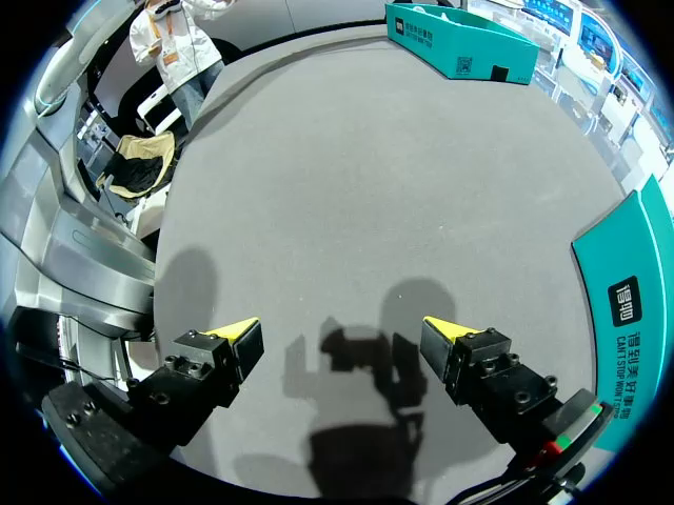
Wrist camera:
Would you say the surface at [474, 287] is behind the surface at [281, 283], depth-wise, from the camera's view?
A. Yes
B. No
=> B
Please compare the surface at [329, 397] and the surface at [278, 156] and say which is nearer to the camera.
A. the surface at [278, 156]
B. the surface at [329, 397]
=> B
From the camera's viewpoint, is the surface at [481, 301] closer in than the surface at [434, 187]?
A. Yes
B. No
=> A
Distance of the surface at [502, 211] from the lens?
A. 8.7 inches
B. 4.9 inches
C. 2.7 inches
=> A
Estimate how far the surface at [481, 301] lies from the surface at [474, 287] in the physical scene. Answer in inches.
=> 0.7 inches
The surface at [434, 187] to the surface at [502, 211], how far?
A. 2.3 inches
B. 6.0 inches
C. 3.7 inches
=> C
